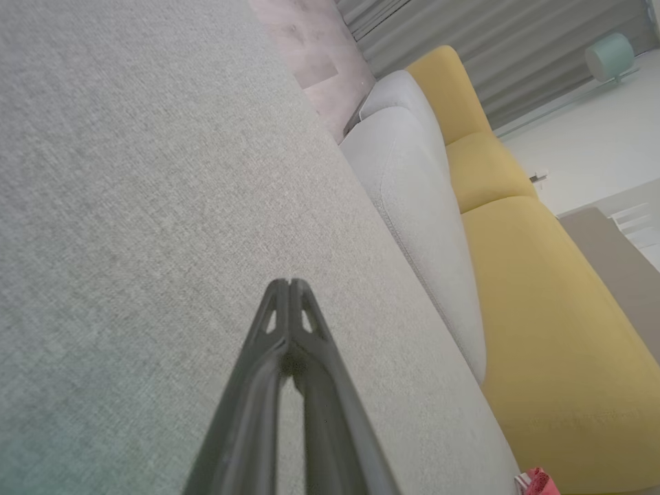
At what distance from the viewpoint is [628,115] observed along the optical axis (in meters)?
2.32

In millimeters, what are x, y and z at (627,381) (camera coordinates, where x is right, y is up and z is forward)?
(610, -277, 729)

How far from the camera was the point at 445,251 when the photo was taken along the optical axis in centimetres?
76.9

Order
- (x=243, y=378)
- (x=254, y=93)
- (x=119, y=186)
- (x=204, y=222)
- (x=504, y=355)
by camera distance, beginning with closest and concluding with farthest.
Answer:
(x=243, y=378) < (x=119, y=186) < (x=204, y=222) < (x=254, y=93) < (x=504, y=355)

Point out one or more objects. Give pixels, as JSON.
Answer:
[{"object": "small red scrap", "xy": [537, 482]}]

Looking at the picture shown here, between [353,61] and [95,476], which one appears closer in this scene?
[95,476]

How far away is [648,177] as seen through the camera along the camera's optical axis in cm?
171.0

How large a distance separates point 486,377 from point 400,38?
321.9 centimetres

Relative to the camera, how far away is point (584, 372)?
0.78 metres

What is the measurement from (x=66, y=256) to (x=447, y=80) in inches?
114.63

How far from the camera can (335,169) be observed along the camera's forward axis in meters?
0.33

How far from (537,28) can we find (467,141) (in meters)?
1.41

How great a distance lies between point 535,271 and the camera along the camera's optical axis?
3.650 ft

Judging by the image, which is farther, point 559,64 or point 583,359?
point 559,64

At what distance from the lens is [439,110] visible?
2659 mm

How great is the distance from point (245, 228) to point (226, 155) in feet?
0.15

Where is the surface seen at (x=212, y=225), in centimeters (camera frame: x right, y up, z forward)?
(-5.8, 1.1, 16.0)

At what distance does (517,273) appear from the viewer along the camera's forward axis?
114.7cm
